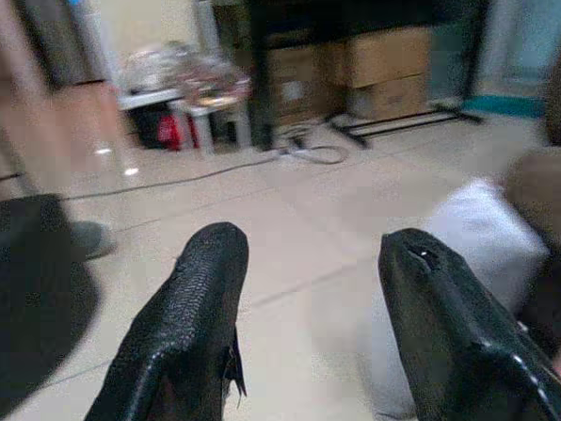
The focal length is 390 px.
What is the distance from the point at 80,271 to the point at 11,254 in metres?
0.181

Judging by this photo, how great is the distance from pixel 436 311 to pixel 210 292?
0.134ft

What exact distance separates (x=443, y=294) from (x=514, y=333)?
13 mm

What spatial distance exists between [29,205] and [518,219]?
972 millimetres

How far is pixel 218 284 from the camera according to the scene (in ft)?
0.226

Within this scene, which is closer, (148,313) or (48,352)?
(148,313)

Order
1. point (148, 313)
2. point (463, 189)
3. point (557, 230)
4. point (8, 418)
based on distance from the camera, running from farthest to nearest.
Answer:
point (8, 418), point (463, 189), point (557, 230), point (148, 313)

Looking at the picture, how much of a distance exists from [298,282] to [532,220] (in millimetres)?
600

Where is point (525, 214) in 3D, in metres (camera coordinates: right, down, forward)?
(0.372, 0.006, 0.574)

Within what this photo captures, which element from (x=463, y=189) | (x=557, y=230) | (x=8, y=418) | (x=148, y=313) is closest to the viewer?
(x=148, y=313)

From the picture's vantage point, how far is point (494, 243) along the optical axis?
1.719 feet

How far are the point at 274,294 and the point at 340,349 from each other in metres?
0.239

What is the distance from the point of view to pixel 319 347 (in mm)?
848

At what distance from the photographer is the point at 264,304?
973mm

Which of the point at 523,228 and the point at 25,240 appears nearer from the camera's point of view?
the point at 523,228

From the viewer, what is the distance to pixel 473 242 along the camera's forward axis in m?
0.549

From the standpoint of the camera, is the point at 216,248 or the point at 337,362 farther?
the point at 337,362

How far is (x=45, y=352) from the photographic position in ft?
2.809

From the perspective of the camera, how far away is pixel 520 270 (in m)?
0.512

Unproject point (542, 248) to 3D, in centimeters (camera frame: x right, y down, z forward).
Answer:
(37.6, 5.4, 54.2)

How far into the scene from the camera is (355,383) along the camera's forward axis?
2.508 ft

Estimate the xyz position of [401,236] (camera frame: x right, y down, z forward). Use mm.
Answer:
(27, 6, 85)

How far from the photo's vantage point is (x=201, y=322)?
0.207 feet
